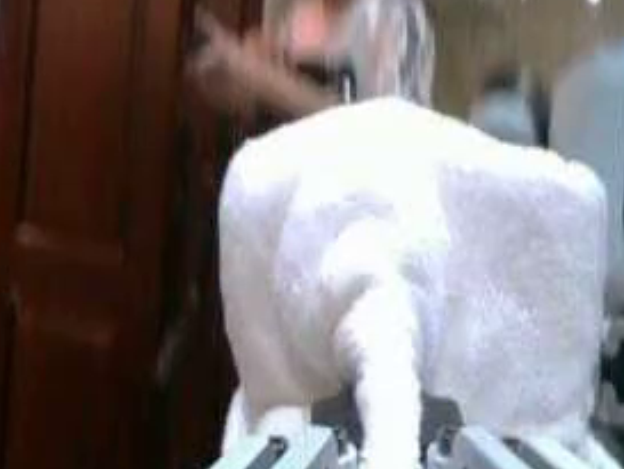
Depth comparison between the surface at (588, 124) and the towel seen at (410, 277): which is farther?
The more distant is the surface at (588, 124).
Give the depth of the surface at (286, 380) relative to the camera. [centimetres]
21.9 centimetres, roughly.
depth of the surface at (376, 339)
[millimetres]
It's roughly 184 millimetres from the lens.
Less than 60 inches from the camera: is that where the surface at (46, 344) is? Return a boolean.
false
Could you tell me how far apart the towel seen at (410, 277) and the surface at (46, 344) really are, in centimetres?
Roughly 184.1 centimetres.
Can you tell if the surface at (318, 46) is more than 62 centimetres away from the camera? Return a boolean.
true
